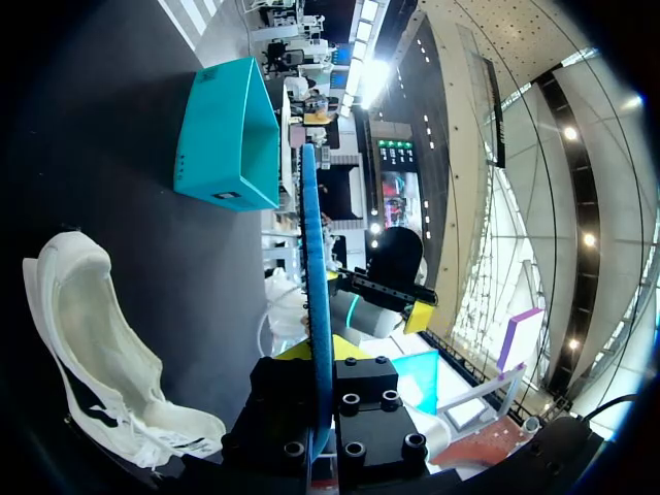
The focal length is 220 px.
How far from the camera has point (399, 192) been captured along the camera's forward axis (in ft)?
21.560

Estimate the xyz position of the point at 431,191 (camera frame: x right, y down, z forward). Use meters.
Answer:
(3.226, -1.913, 6.057)

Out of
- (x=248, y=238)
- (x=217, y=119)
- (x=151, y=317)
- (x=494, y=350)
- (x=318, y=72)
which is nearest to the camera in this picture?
(x=151, y=317)

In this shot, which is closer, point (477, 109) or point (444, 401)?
point (444, 401)

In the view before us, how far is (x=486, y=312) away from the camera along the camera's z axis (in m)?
4.491

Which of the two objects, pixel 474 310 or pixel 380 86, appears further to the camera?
pixel 380 86

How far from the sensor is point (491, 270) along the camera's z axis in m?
4.550

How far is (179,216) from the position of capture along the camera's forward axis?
34.3cm

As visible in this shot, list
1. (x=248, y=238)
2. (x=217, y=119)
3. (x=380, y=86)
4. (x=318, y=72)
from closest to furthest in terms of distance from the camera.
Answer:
1. (x=217, y=119)
2. (x=248, y=238)
3. (x=318, y=72)
4. (x=380, y=86)

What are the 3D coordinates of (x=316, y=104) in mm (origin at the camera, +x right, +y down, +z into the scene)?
(-299, -3782, 4643)

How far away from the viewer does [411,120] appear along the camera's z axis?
6084mm

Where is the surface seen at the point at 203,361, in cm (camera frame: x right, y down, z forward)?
(-26.8, 23.5, 37.4)

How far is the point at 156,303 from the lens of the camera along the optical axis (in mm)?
259

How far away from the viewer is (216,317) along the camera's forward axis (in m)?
0.471

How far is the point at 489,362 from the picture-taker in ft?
11.289

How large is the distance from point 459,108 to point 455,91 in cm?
61.9

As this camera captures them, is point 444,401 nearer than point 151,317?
No

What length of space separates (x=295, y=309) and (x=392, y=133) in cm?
711.0

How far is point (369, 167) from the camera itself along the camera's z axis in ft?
21.362

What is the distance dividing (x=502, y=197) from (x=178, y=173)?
6.217m

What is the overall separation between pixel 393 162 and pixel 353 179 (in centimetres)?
149.7

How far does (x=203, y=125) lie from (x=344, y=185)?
666.4cm

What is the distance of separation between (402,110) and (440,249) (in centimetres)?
498.1
